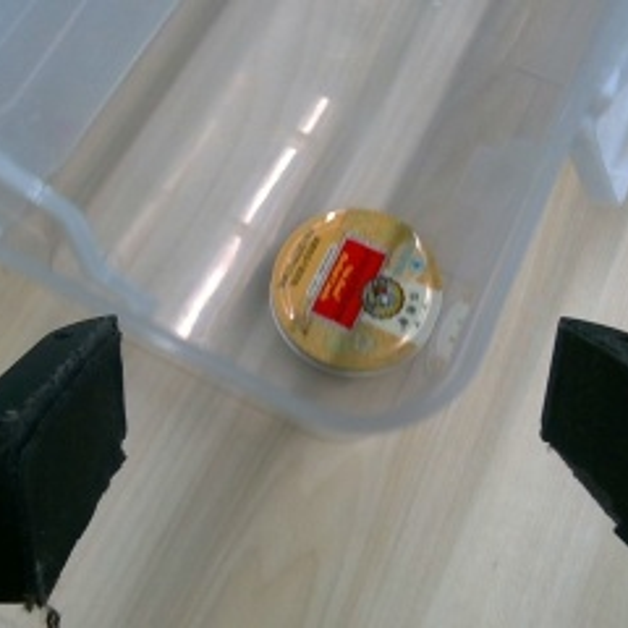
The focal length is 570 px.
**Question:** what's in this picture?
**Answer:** a round gold tin with a red label sits in the corner of a clear plastic bin on a pale wood-look surface, with two black gripper fingers at the edges.

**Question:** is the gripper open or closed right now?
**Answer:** it's open, with its two fingers spread wide apart.

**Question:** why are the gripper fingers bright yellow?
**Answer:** they aren't, they're black

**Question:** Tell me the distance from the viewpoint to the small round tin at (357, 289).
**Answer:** I'd say 23.2 cm.

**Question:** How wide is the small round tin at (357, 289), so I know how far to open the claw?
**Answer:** Looks like 6.8 cm.

